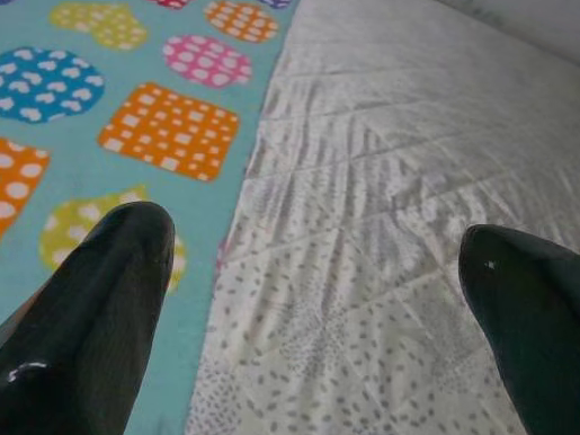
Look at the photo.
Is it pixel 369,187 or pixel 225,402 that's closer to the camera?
Pixel 225,402

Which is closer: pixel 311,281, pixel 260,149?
Pixel 311,281

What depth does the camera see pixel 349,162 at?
24.5 inches

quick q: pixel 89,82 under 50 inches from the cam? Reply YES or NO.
YES

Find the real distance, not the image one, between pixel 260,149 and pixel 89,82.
8.6 inches

